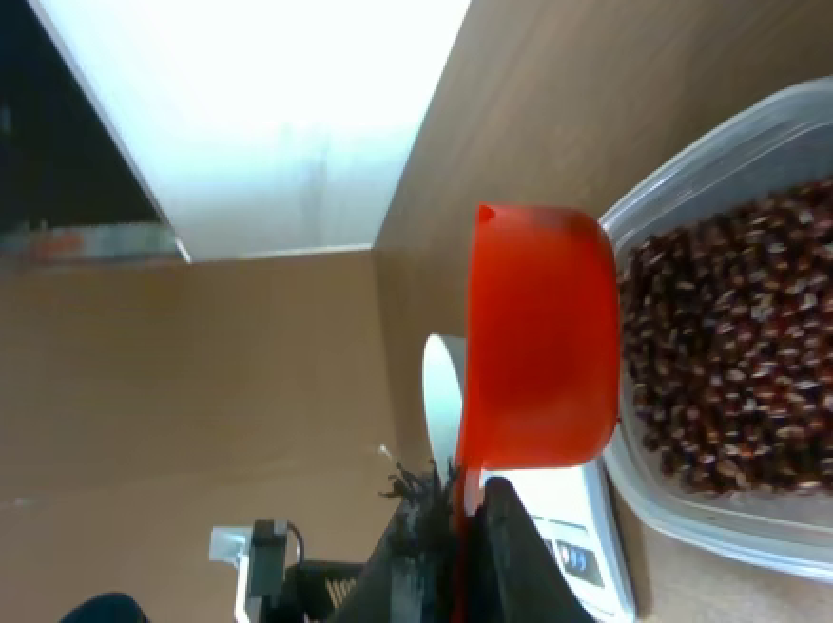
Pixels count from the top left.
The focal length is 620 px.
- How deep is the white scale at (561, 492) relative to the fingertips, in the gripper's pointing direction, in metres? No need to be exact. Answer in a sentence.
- Only counting the approach direction, the white scale at (561, 492) is forward of the fingertip plane by 0.25 metres.
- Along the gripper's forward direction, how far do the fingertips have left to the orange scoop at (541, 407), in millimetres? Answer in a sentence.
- Counting only the direction the gripper points, the orange scoop at (541, 407) is ahead of the jaw tips by 12 millimetres.
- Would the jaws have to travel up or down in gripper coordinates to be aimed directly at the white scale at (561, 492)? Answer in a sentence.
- In the gripper frame, the vertical direction toward the white scale at (561, 492) is down.
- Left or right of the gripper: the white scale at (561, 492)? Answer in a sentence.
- To grasp the white scale at (561, 492), the jaws have to slide right.
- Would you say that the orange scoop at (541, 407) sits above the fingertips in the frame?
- Yep.
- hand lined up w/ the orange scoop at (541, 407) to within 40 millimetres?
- yep
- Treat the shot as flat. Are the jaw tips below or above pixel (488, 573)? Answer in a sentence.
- The jaw tips appear above pixel (488, 573) in the shot.
